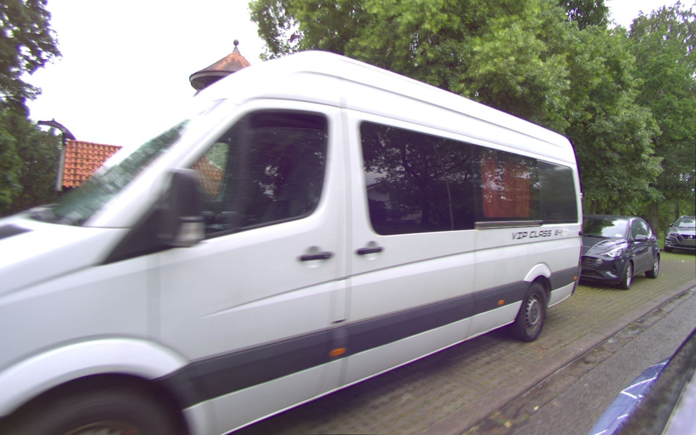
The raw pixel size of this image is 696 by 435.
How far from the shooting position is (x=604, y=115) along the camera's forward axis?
11386mm

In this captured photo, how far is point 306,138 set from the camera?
7.20 feet

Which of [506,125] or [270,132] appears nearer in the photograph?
[270,132]

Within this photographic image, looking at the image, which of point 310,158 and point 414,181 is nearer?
point 310,158

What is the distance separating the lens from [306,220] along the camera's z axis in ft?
6.96

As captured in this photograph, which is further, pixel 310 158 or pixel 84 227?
pixel 310 158

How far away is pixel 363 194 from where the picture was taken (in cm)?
249

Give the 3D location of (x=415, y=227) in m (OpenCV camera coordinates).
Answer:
(0.54, 0.10, 2.71)

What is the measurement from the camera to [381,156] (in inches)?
99.1

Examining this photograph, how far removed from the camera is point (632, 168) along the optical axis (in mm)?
12009

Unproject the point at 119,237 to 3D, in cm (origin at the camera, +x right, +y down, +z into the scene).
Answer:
(-98, 10, 158)

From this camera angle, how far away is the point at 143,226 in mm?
1628

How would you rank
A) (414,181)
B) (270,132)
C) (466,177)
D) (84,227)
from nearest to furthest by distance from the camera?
(84,227)
(270,132)
(414,181)
(466,177)

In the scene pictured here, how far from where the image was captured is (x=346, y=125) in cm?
241

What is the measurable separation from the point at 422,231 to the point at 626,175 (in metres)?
12.4

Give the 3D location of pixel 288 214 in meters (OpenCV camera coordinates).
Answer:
(-0.32, 0.01, 2.12)

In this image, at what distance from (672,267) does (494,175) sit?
10.4 m

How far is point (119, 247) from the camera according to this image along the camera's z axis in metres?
1.61

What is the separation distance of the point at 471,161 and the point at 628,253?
612cm

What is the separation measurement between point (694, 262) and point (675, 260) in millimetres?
470

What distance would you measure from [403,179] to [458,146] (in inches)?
31.9

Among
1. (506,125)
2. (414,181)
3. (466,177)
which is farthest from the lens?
(506,125)

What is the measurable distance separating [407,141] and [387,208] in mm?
512
